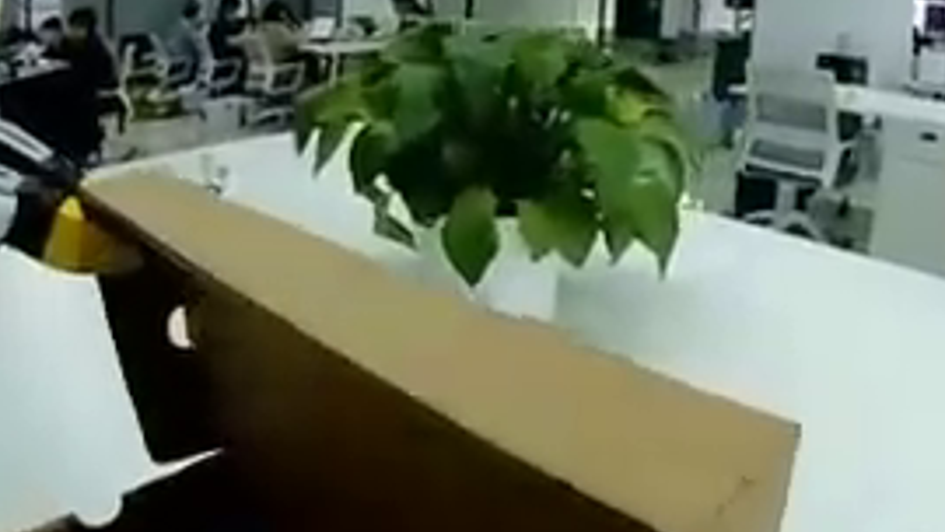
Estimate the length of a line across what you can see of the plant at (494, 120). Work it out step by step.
Actual span ~ 19.5 cm
Edges: (486, 272), (500, 34)
Apparent span = sqrt((500 - 486)**2 + (272 - 34)**2) = 238 px
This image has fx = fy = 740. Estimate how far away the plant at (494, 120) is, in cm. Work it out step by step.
Distance = focal length * actual span / apparent span = 740 * 19.5 / 238 = 60.6 cm
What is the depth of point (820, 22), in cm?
520.5
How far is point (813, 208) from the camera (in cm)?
340.7
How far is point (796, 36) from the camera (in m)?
5.314
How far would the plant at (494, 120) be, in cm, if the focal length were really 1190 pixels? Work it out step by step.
Distance = focal length * actual span / apparent span = 1190 * 19.5 / 238 = 97.5 cm
